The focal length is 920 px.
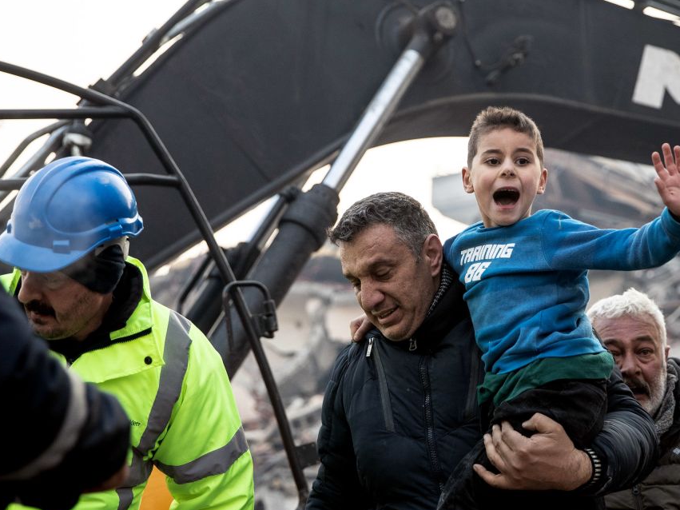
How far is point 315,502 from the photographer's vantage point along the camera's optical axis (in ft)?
8.96

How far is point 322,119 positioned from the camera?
3871 mm

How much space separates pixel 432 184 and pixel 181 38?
1515 centimetres

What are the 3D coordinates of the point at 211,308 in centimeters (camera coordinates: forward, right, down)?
(355, -49, 20)

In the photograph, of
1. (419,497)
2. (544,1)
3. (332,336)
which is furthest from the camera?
(332,336)

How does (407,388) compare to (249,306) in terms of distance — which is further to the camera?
(249,306)

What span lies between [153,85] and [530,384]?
6.97 feet

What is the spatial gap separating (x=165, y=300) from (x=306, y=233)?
32.2 ft

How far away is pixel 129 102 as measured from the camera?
143 inches

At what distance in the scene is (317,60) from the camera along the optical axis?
12.8 feet

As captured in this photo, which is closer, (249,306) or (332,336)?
(249,306)

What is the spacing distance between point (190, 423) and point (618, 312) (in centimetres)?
158

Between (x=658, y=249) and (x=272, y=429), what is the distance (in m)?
8.92

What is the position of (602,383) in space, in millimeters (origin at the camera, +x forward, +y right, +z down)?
(2305, 665, 326)

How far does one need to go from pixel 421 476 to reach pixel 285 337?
10.2 metres

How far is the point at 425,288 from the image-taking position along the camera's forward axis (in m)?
2.53

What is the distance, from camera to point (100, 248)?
2392mm

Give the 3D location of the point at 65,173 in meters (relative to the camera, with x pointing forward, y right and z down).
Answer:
(2.45, -0.71, -0.21)

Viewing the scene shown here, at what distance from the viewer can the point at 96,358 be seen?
2.36 m

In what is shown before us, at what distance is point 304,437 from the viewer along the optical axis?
32.9ft

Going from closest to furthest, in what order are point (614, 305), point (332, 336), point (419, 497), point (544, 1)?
point (419, 497) < point (614, 305) < point (544, 1) < point (332, 336)

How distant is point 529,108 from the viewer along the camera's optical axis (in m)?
4.37
